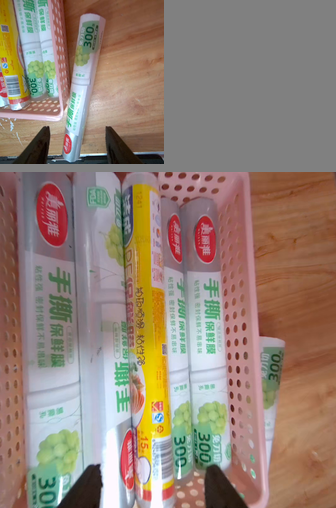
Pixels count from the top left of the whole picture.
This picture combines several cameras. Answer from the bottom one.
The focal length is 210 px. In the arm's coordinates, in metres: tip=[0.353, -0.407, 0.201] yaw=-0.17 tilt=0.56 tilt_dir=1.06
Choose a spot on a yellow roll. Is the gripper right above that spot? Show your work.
Yellow roll: at (148, 335)
Spot straight below the gripper: (126, 419)
Offset right in the image ≈ 0.021 m
Offset up in the image ≈ 0.074 m
Image right, in the arm's axes = (cos(yaw), sin(yaw)) = (cos(-0.17), sin(-0.17)) = (0.986, -0.169)
Image up, in the arm's axes = (-sin(yaw), cos(yaw)) = (0.169, 0.986)
Move = offset right × image right + offset up × image up = 0.021 × (0.986, -0.169) + 0.074 × (0.169, 0.986) = (0.033, 0.069) m
New position = tip + move = (0.353, -0.407) + (0.033, 0.069) = (0.386, -0.338) m
Length of the move = √(0.033² + 0.069²) = 0.076 m
Lined up (within 0.02 m)? 0.076 ≥ 0.02, so no
